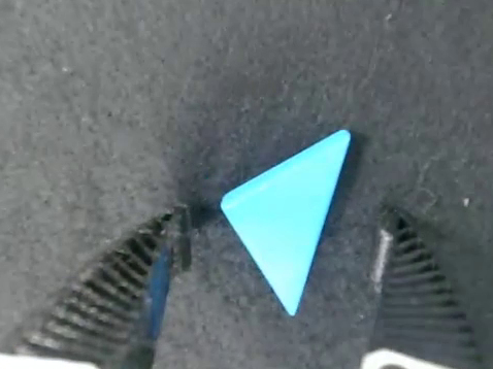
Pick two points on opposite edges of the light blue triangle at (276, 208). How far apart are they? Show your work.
Actual size: about 2.4 cm
Edge pixels: (228, 192), (324, 224)
Size in pixels = sqrt((324 - 228)^2 + (224 - 192)^2) = 101 px
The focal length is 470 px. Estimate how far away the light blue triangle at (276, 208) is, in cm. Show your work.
Depth = focal length * actual size / size in pixels = 470 * 2.4 / 101 = 11.2 cm
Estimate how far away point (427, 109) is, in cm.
10.6
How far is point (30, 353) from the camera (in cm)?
8.0
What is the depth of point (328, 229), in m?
0.116
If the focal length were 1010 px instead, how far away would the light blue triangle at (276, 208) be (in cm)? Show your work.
Depth = focal length * actual size / size in pixels = 1010 * 2.4 / 101 = 24.0 cm
